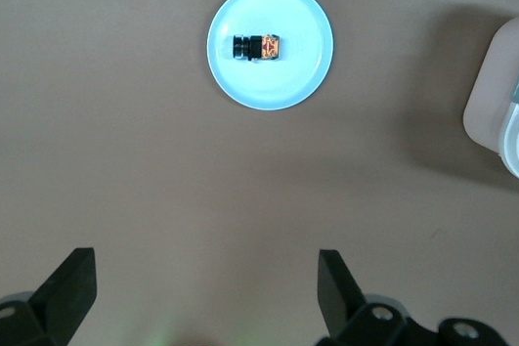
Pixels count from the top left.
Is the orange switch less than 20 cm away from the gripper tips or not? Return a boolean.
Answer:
false
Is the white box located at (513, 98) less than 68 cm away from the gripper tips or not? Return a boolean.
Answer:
true
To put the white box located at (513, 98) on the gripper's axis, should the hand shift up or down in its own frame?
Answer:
up
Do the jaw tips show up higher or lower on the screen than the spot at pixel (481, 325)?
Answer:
higher
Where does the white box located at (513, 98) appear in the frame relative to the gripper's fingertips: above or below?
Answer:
above
